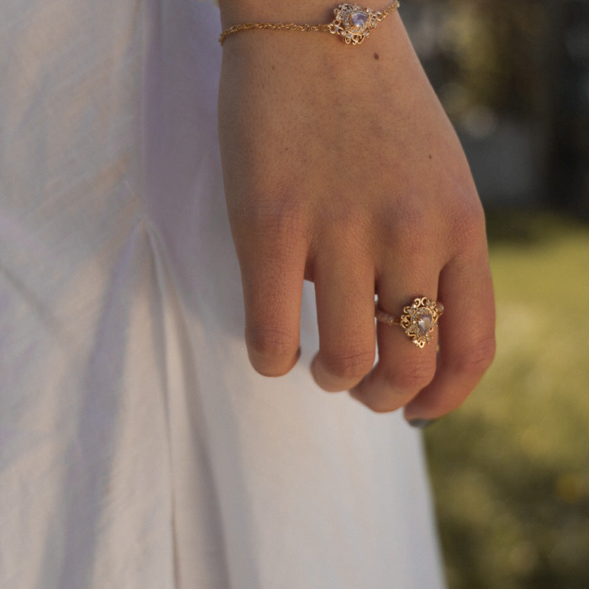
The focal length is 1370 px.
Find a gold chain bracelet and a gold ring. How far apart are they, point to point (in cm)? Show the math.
Gold chain bracelet: at (340, 24), depth ≈ 43.5 cm
Gold ring: at (414, 319), depth ≈ 43.8 cm
Gap across the image ≈ 9.7 cm
Depth gap = 43.8 − 43.5 = 0.3 cm
Total distance = √(gap across the image² + depth gap²) = √(9.7² + 0.3²) = 9.7 cm
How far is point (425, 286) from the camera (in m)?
0.438
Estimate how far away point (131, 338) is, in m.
0.461
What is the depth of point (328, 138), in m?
0.429
